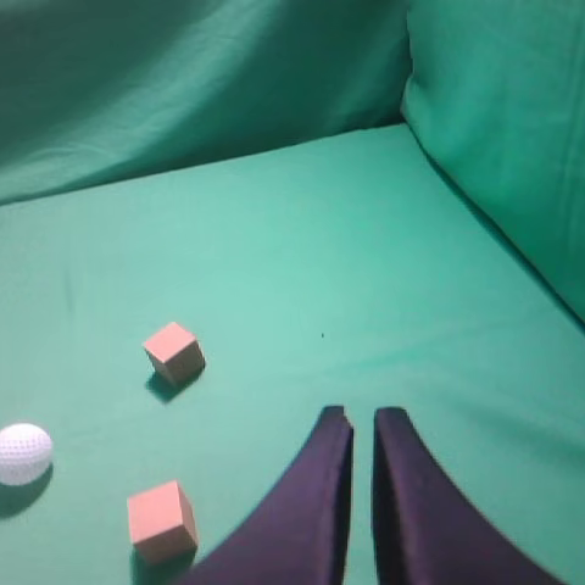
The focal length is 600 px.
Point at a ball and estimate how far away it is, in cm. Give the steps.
Location: (20, 452)
Edge pixels: (19, 423), (19, 485)
Size in the image = 485 − 423 = 62 px
Physical size ≈ 4.0 cm
Depth = focal length × physical size ÷ size in the image = 600 × 4.0 ÷ 62 = 38.7 cm
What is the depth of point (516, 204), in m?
0.516
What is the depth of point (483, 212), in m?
0.589
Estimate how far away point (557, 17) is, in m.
0.417
